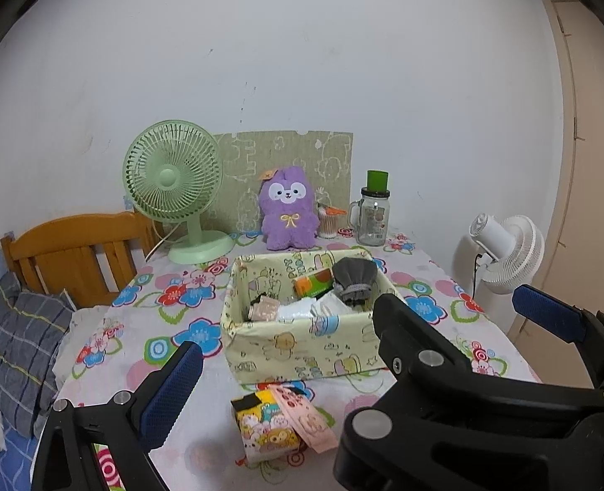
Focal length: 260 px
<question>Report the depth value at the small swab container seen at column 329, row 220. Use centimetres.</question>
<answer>67.3 centimeters</answer>
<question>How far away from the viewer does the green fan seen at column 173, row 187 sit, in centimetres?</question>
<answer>44.9 centimeters</answer>
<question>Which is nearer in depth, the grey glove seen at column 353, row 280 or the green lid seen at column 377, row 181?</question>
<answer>the grey glove</answer>
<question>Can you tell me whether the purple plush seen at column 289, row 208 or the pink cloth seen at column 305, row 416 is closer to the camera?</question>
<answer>the pink cloth</answer>
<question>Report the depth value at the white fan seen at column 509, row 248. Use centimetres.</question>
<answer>63.6 centimeters</answer>
